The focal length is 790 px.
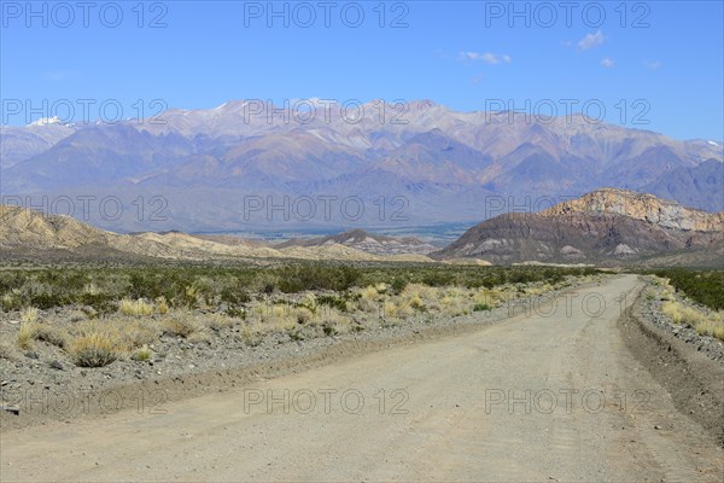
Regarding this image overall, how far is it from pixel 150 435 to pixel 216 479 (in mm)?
2246

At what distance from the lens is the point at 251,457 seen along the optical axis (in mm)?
9227

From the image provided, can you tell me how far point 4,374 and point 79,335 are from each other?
11.5 feet

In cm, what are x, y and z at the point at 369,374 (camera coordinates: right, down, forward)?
(16, 264, 1557)

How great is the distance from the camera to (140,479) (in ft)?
27.0

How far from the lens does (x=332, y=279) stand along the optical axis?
3972cm

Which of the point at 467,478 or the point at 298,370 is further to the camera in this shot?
the point at 298,370

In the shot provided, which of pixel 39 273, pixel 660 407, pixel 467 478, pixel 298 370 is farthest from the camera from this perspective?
pixel 39 273

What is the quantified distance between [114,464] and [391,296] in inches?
1093

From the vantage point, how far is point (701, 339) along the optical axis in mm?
22875

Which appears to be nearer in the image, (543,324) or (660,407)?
(660,407)

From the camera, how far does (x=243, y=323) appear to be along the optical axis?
71.6 feet

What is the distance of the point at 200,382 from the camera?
14.1 m

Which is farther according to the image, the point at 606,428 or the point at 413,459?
the point at 606,428

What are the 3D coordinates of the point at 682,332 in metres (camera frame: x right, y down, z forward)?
(10.31, 2.93, 25.30)

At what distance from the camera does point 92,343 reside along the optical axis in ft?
49.3

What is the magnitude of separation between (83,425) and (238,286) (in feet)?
80.0

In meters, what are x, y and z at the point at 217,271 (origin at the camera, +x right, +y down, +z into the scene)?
(-10.61, 2.17, 57.81)

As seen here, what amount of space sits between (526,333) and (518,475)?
1599 centimetres

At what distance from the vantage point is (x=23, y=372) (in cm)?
1362

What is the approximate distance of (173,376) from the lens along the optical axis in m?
14.2

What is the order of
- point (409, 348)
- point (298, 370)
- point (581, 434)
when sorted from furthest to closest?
point (409, 348) → point (298, 370) → point (581, 434)

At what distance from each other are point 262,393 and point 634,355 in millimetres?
11062
